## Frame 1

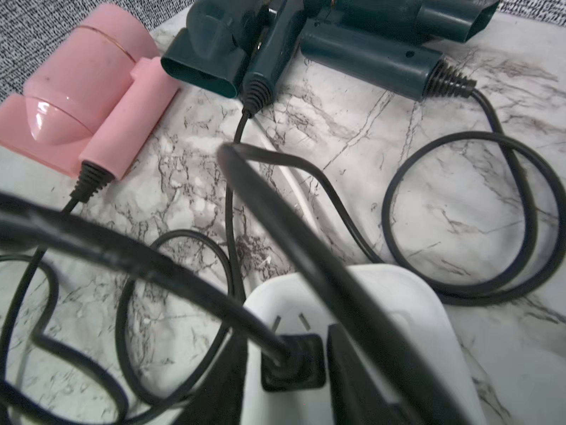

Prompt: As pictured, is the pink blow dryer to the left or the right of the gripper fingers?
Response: left

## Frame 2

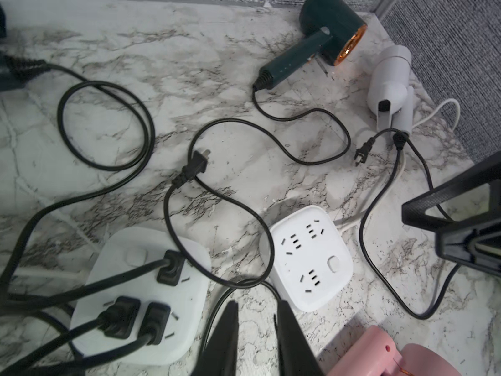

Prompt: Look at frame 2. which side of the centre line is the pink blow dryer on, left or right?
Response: right

